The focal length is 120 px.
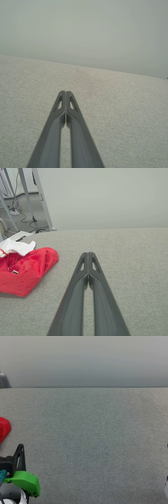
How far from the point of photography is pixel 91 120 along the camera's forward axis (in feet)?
0.80

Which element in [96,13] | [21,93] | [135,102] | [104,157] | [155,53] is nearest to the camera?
[104,157]

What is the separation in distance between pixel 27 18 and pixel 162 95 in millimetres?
612

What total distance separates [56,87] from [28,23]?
426mm

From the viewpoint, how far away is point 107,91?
1.081 feet

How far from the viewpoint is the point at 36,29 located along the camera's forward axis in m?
0.53

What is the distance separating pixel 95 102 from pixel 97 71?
0.524ft

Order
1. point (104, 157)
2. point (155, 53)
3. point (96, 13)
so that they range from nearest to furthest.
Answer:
1. point (104, 157)
2. point (96, 13)
3. point (155, 53)

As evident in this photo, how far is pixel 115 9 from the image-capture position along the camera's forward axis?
466 mm

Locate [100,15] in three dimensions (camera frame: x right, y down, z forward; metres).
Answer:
(0.065, -0.278, 0.483)

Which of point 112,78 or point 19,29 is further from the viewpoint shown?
point 19,29

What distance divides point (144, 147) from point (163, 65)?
48.1cm

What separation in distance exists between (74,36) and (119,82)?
30.7cm

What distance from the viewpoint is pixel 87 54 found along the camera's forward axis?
1.930 ft

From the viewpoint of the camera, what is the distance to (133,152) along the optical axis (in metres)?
0.22

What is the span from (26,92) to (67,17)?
0.40 m

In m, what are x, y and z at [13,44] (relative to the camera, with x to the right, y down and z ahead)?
(-0.400, -0.229, 0.591)

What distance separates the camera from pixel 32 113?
221mm

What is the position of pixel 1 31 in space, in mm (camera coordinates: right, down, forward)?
(-445, -289, 551)

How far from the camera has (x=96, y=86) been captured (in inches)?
13.32

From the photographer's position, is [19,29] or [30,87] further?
[19,29]

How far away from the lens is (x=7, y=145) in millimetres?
170

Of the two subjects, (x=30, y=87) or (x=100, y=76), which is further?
(x=100, y=76)
